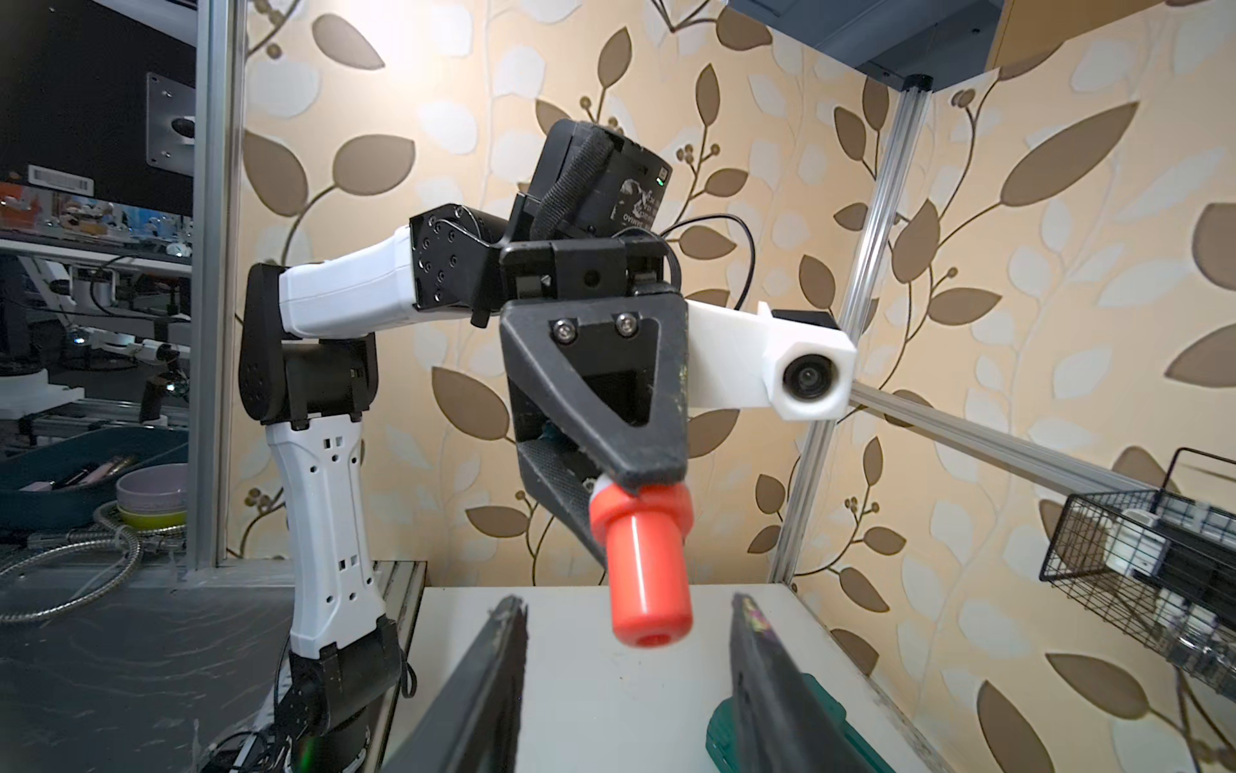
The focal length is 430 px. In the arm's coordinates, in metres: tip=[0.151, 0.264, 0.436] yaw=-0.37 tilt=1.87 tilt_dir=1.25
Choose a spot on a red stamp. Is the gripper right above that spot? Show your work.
Red stamp: at (645, 568)
Going straight down, the gripper lands at: (631, 625)
Error right in the image: about 0.002 m
Error up in the image: about 0.002 m
Image right, in the arm's axes = (cos(yaw), sin(yaw)) = (cos(-0.37), sin(-0.37)) = (0.932, -0.362)
Image up, in the arm's axes = (-sin(yaw), cos(yaw)) = (0.362, 0.932)
Move = error right * image right + error up * image up = 0.002 * (0.932, -0.362) + 0.002 * (0.362, 0.932) = (0.003, 0.001) m
Goal = tip + move = (0.151, 0.264) + (0.003, 0.001) = (0.154, 0.265) m
Distance to move = sqrt(0.003^2 + 0.001^2) = 0.003 m
Lined up (within 0.02 m)? 0.003 < 0.02, so yes
